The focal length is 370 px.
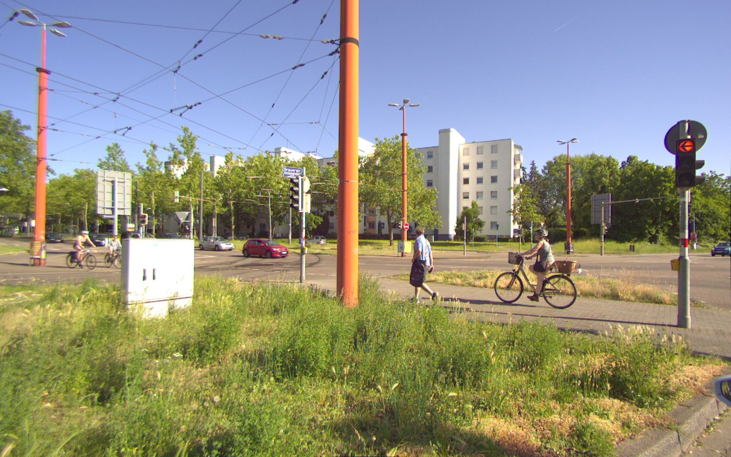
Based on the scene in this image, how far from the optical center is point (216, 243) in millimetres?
37047

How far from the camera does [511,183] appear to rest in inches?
2827

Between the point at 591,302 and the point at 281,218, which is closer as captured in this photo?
the point at 591,302

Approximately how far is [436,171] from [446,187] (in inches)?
260

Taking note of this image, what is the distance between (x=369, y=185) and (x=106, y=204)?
32285mm

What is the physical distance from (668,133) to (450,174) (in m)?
65.1

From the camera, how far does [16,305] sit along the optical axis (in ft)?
23.5

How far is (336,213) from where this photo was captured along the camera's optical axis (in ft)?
25.1

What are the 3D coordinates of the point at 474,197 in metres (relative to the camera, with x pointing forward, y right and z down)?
(72.17, 20.52, -6.35)

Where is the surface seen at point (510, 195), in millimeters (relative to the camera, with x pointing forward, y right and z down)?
(71074, 26937, -6435)

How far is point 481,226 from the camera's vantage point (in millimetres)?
71559

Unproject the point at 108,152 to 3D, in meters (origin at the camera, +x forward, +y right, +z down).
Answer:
(55.17, -38.21, -11.15)

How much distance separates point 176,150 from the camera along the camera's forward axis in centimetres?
4423

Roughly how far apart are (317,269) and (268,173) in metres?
39.4

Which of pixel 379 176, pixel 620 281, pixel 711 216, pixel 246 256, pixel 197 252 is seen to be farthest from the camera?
pixel 711 216

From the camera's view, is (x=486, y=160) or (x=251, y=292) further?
(x=486, y=160)

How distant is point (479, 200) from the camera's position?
71751 mm

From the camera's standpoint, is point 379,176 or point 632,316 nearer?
point 632,316

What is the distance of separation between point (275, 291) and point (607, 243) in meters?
59.1

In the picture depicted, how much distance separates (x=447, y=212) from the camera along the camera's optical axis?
2775 inches

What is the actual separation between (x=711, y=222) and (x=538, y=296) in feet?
240

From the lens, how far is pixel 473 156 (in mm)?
72429

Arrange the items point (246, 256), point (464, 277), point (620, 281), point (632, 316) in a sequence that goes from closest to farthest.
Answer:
point (632, 316) < point (620, 281) < point (464, 277) < point (246, 256)
